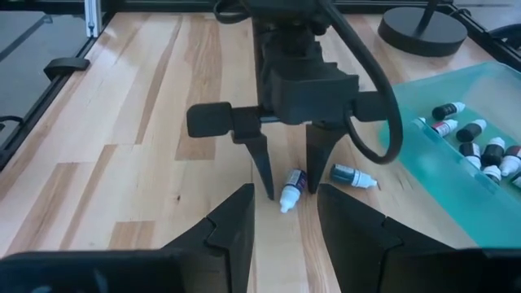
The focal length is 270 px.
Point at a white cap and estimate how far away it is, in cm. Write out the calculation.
Position in the image: (290, 196)
Edge pixels: (286, 212), (292, 186)
Apparent span = sqrt((292 - 286)**2 + (212 - 186)**2) = 27 px
True span ~ 2.6 cm
Distance = focal length * true span / apparent span = 270 * 2.6 / 27 = 26.0 cm
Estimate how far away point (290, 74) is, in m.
0.202
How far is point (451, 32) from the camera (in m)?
0.482
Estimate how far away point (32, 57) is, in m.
0.434
